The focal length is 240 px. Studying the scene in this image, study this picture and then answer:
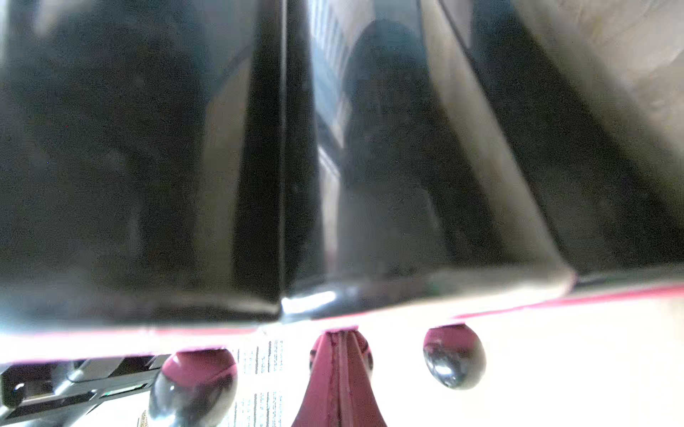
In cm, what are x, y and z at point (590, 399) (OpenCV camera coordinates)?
(10.1, 7.0, 9.6)

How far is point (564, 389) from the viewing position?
0.10 meters

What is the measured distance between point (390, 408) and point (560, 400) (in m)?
0.20

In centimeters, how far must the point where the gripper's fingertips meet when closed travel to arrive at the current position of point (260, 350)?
55.7

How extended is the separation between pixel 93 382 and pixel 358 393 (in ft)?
0.60

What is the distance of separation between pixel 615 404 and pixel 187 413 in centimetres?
15.6

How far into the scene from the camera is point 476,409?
5.90 inches

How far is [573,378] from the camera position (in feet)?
0.33

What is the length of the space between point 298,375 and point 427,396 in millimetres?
457

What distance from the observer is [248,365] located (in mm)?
548

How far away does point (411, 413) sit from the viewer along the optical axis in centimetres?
22.0

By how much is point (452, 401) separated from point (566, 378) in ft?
0.29

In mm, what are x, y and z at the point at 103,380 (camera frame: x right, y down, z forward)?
(-147, 99, 151)

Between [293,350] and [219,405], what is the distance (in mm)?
539

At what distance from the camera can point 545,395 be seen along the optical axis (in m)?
0.11

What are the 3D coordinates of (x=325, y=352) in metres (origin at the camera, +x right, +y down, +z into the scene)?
(-0.004, 0.045, 0.082)

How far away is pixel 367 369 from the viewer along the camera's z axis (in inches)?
2.94

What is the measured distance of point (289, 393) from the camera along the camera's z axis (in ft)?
1.82

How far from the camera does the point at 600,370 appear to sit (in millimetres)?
93
